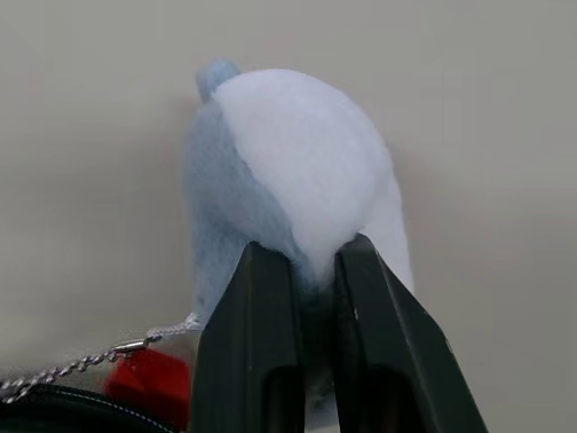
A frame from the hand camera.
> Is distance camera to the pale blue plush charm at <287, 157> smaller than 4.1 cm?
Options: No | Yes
No
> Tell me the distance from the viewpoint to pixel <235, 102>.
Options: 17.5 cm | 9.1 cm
9.1 cm
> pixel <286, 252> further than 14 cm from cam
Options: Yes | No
No
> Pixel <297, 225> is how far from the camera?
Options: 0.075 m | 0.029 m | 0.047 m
0.075 m
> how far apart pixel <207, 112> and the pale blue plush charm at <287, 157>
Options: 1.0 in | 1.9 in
1.0 in
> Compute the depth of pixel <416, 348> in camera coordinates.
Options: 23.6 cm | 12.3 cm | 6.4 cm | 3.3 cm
6.4 cm
